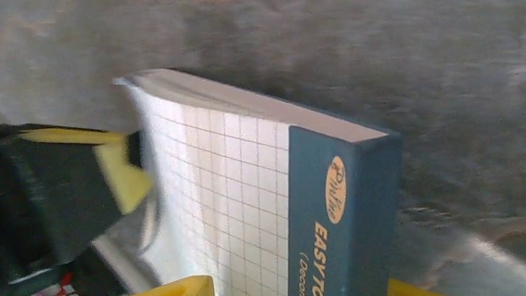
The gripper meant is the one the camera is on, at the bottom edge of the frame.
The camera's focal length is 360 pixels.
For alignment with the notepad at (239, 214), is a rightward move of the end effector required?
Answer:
No
